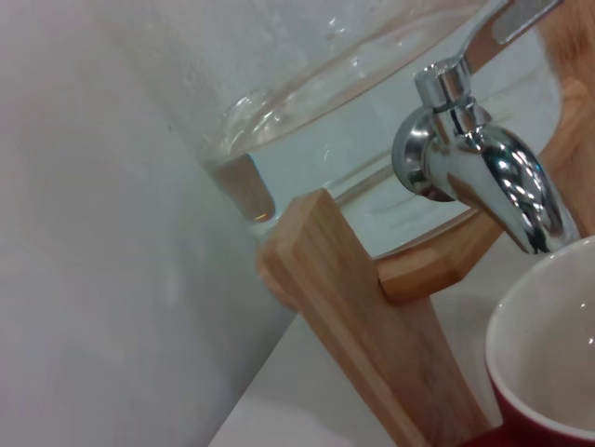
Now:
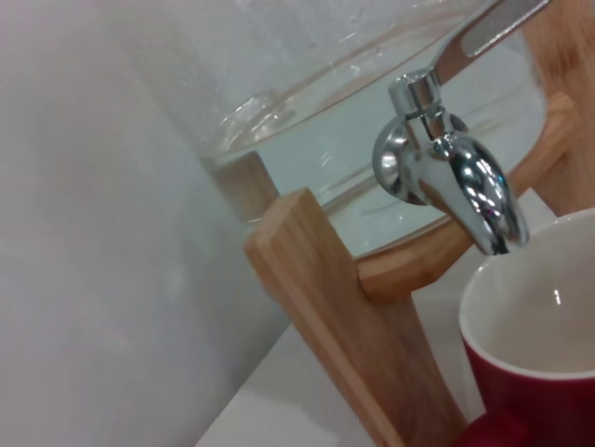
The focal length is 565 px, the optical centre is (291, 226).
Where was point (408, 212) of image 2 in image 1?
[424, 209]
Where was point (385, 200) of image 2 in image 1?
[397, 197]
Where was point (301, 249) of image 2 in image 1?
[322, 253]
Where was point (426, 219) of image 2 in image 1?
[445, 216]
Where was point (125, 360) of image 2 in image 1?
[124, 374]
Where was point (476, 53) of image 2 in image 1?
[507, 40]
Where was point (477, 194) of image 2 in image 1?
[514, 186]
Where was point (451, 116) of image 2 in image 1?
[480, 108]
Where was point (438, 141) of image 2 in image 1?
[469, 134]
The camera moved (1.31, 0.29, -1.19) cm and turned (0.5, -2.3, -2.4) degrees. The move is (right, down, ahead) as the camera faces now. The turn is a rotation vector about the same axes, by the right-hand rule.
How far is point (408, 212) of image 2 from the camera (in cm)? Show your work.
Match in image 1: (424, 209)
Lens distortion: small
Corrected for the turn = (424, 209) rotated by (-0.5, 2.3, 2.4) degrees = (449, 220)
Shift in x = 449 - 408 = 41 px
Pixels from centre = 449 - 291 = 158 px
Depth = (focal length × move right - pixels from centre × move ahead) / shift = (565 × 1.31 - 158 × (-1.19)) / 41 = (740.15 - (-188.02)) / 41 = 928.17 / 41 = 22.6 cm
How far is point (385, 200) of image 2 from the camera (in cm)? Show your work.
Match in image 1: (397, 197)
Lens distortion: small
Corrected for the turn = (397, 197) rotated by (-0.5, 2.3, 2.4) degrees = (422, 207)
Shift in x = 422 - 385 = 37 px
Pixels from centre = 422 - 291 = 131 px
Depth = (focal length × move right - pixels from centre × move ahead) / shift = (565 × 1.31 - 131 × (-1.19)) / 37 = (740.15 - (-155.89)) / 37 = 896.04 / 37 = 24.2 cm
